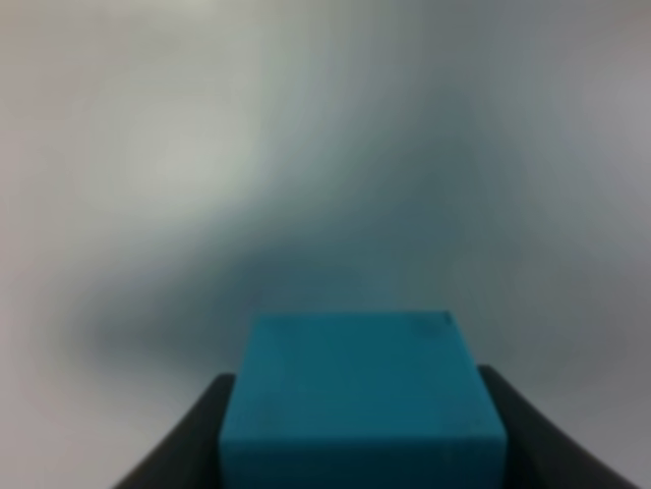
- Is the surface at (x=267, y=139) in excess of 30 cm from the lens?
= No.
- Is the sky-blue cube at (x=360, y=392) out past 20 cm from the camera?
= No.
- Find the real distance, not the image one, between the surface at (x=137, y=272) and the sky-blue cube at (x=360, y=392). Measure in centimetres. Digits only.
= 6.5
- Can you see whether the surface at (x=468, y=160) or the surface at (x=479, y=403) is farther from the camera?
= surface at (x=468, y=160)
